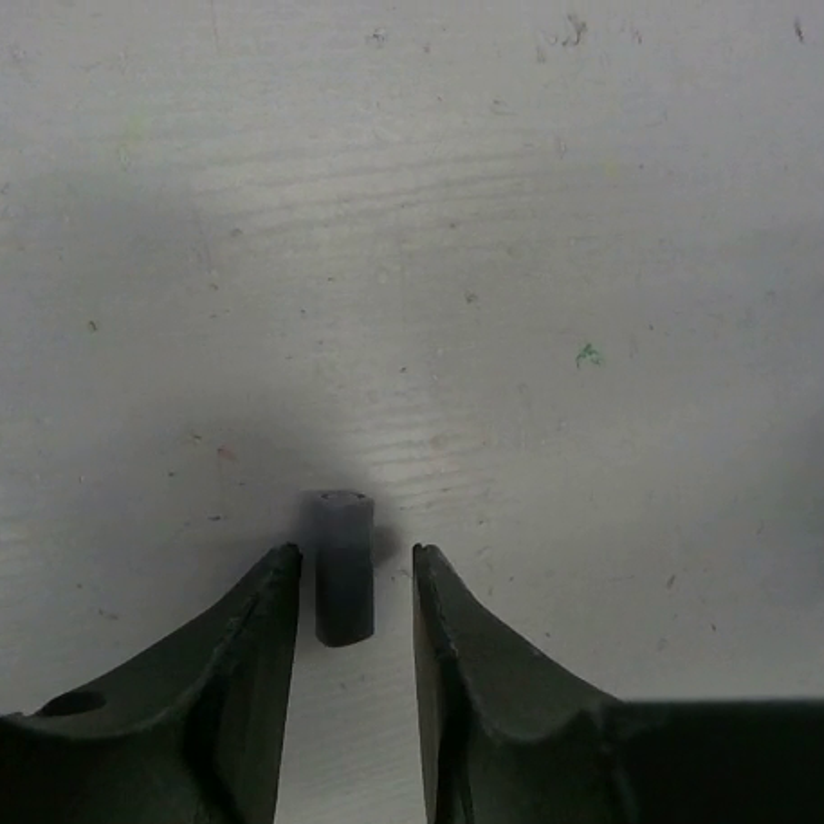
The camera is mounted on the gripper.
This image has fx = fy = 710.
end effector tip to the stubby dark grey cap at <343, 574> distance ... 0.5 cm
